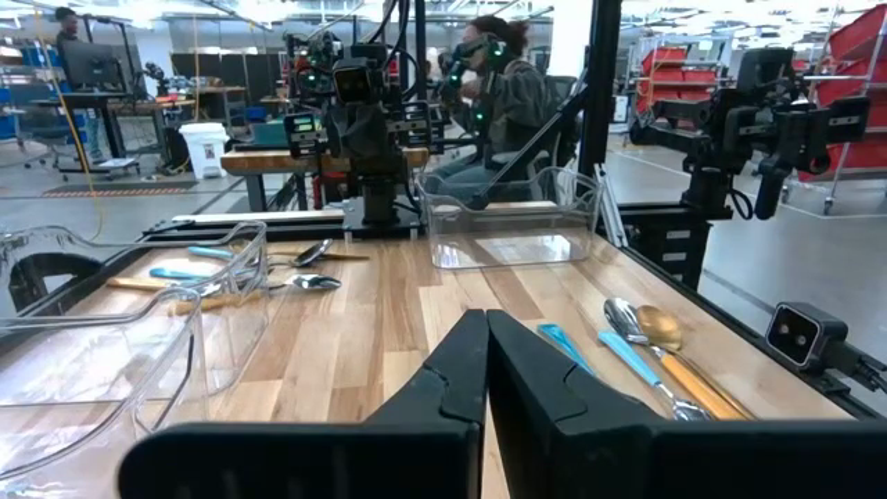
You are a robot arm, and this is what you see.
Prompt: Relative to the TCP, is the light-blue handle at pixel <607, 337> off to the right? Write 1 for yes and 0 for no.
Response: 1

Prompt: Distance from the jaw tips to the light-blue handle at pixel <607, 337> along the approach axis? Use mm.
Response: about 293 millimetres

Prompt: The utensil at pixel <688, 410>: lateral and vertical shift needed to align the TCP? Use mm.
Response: right: 178 millimetres and down: 180 millimetres

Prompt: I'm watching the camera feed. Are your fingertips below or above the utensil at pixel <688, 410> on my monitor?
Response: above

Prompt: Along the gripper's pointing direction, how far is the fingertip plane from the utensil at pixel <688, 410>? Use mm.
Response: about 189 millimetres

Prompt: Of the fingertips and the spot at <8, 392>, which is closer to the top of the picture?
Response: the fingertips

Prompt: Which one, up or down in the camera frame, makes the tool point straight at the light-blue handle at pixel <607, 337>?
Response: down

